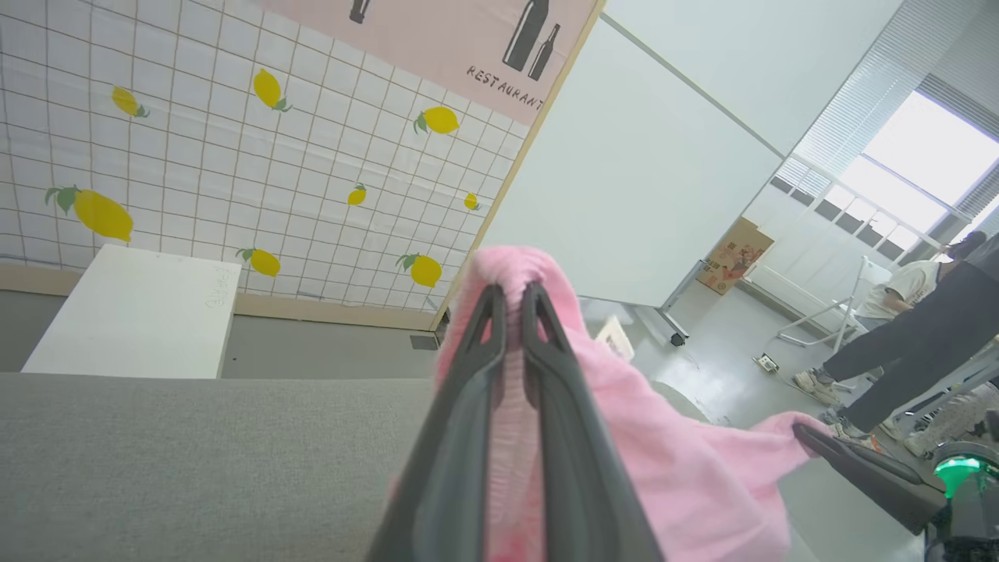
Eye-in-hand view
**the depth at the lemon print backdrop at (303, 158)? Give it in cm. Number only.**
66.3

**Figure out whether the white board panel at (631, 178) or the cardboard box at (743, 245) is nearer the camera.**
white board panel

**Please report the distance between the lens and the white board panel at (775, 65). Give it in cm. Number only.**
113.9

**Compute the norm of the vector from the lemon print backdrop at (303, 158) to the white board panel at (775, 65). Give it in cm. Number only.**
135.9

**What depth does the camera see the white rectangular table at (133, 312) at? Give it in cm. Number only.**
57.2

